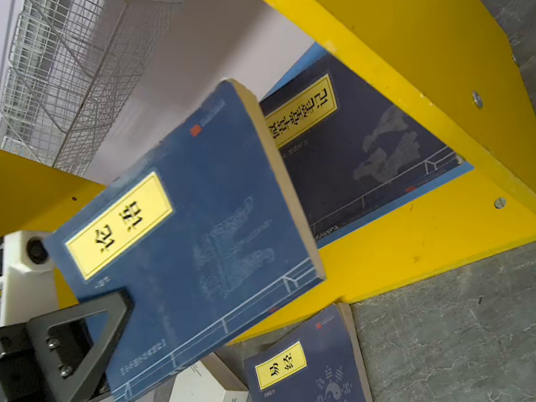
[request] In a horizontally flipped print of this photo, which half, left or right, should you tell a friend to check for the navy book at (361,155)?
[reply] Left
[request] Is a rightward sweep from the image centre the one that risks meeting the navy book?
[reply] Yes
